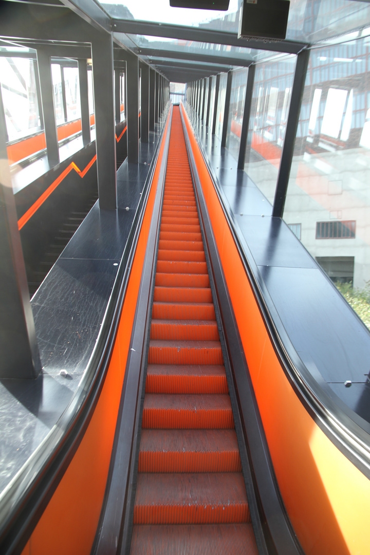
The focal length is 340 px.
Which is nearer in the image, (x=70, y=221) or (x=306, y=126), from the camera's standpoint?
(x=306, y=126)

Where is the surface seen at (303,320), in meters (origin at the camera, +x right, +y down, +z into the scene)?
(1.14, 0.41, 3.29)

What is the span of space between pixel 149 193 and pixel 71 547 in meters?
5.32

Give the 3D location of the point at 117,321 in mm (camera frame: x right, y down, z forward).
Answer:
(-539, 350, 2721)

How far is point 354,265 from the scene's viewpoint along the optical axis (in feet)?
12.2

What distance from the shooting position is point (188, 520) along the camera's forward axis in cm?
276

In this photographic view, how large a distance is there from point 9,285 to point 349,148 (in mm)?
3734

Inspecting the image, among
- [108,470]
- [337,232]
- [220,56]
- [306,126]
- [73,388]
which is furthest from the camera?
[220,56]

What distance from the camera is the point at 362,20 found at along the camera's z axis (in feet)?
10.7

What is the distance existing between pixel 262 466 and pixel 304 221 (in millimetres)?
3444

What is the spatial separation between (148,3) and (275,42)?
1.72m

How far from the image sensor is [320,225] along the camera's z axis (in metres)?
4.52

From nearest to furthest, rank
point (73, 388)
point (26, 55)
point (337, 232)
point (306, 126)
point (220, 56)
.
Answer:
point (73, 388) → point (337, 232) → point (306, 126) → point (220, 56) → point (26, 55)

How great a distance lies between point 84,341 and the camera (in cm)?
267

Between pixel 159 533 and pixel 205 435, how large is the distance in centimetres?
91

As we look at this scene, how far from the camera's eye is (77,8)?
11.3ft

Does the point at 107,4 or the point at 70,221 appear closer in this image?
the point at 107,4

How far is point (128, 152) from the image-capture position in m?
8.93

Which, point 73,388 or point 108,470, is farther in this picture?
point 108,470

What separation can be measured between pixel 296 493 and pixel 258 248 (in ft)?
9.96

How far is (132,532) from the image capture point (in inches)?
104

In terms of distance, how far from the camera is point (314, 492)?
6.82 feet

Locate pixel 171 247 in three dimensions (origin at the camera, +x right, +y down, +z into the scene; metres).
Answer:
(-0.24, -0.52, 6.00)
